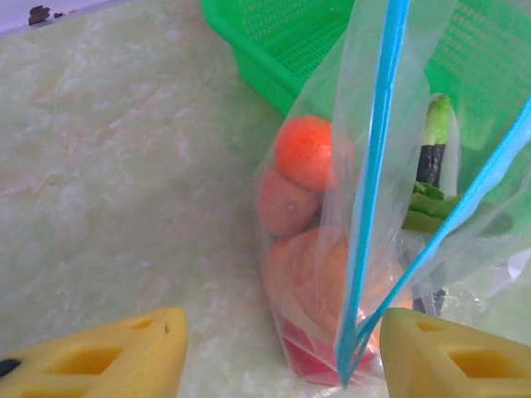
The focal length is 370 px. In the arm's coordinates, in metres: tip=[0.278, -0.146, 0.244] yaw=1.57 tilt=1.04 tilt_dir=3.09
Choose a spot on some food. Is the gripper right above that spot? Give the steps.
Food: pixel (305, 150)
Spot straight below the gripper: (261, 367)
Error right in the picture ≈ 0.022 m
Error up in the picture ≈ 0.128 m
Picture right, in the arm's axes = (cos(yaw), sin(yaw)) = (cos(1.57), sin(1.57)) = (0.001, 1.000)
Picture up, in the arm's axes = (-sin(yaw), cos(yaw)) = (-1.000, 0.001)
Move = error right × picture right + error up × picture up = 0.022 × (0.001, 1.000) + 0.128 × (-1.000, 0.001) = (-0.128, 0.022) m
New position = tip + move = (0.278, -0.146) + (-0.128, 0.022) = (0.150, -0.124) m
Distance to move = √((-0.128)² + 0.022²) = 0.130 m
Lined up (within 0.02 m)? 0.130 ≥ 0.02, so no
